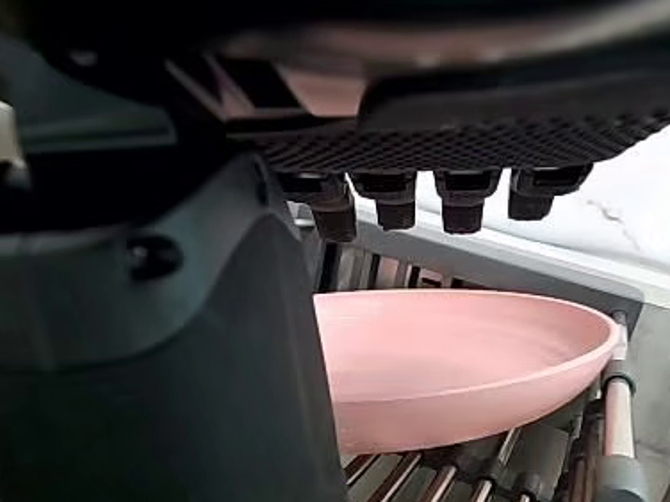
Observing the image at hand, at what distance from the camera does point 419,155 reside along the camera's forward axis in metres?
0.083

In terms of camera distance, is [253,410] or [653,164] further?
[653,164]

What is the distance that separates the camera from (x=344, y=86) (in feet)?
0.191

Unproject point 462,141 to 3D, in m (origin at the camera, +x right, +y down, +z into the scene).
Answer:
(0.018, -0.015, 0.075)

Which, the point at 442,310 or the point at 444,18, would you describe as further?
the point at 442,310

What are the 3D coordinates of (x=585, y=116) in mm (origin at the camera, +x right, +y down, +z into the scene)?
(30, -16, 63)

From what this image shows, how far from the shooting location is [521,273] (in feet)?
1.088

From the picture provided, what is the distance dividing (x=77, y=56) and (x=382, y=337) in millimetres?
246

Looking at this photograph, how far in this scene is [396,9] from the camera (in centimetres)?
4.9

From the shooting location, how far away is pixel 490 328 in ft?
0.917

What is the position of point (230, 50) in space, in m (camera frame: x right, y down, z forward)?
(-0.009, -0.018, 0.053)

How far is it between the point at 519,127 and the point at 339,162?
26mm

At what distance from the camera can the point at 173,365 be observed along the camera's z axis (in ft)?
0.148

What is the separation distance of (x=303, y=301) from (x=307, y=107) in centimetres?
2.1

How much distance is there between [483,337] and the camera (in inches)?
10.81

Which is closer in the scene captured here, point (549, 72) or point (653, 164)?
point (549, 72)

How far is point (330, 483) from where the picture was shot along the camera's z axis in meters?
0.062

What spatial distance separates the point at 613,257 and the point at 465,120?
40.0cm

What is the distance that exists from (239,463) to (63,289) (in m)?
0.021

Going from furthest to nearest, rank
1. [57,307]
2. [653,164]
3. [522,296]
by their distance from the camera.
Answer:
[653,164] > [522,296] > [57,307]

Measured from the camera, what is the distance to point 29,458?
0.146ft

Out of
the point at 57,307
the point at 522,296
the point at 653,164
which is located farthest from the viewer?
the point at 653,164
